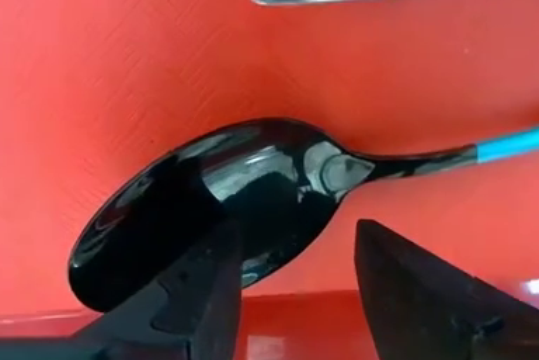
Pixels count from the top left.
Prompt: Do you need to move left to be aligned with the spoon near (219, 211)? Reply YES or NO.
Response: YES

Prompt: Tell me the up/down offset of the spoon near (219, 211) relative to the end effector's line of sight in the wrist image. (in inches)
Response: A correction of 0.4 in up.

